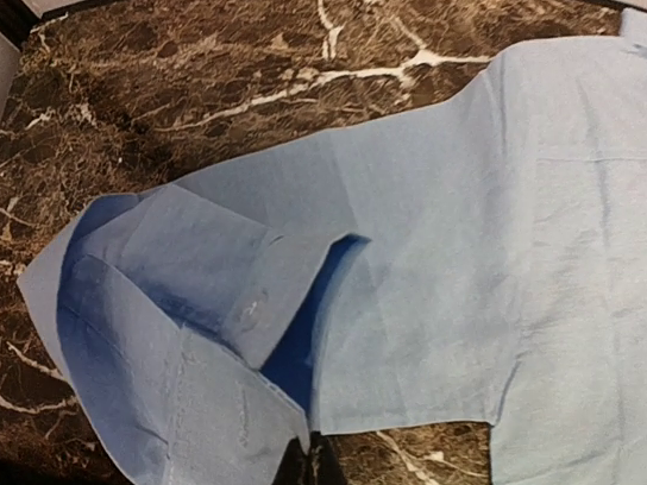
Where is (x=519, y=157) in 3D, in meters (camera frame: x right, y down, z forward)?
(0.121, -0.052, 0.228)

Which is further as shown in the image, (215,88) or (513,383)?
(215,88)

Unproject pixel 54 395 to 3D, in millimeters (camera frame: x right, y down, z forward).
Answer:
(-184, 107, 224)

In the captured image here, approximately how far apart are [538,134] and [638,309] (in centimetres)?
13.6

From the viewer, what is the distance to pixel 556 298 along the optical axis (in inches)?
8.68

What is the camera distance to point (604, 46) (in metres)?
0.232

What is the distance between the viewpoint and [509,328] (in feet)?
0.721

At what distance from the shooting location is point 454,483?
0.209m

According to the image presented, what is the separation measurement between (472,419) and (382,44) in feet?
0.823

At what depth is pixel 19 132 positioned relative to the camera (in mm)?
264

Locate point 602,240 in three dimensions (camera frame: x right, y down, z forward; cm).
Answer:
(18.2, -0.1, 22.4)

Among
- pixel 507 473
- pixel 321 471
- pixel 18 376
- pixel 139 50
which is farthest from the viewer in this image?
pixel 139 50

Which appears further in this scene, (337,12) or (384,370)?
(337,12)

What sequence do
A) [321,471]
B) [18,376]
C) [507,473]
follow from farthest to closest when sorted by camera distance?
[18,376] → [507,473] → [321,471]

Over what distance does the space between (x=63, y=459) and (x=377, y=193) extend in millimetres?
279

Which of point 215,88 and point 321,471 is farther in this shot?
point 215,88

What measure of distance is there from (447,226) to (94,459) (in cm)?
27.2

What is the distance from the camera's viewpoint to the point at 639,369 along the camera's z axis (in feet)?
0.686

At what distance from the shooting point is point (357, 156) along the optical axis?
244 millimetres

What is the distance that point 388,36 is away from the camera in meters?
0.264

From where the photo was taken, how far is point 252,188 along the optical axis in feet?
0.793

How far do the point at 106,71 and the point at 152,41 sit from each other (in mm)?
44

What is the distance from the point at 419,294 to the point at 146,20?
0.293 meters
